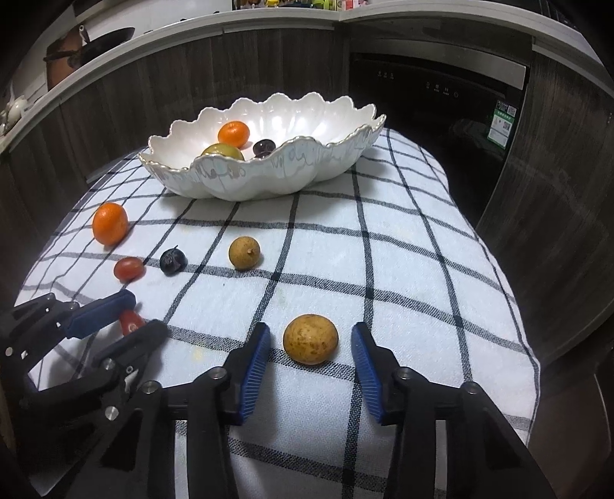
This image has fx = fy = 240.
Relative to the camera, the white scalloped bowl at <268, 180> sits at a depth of 17.1 centimetres.
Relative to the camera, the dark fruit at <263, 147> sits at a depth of 25.5 centimetres.
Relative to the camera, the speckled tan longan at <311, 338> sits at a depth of 10.5 centimetres.
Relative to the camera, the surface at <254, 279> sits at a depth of 15.5 centimetres.
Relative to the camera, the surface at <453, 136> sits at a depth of 38.3 centimetres.
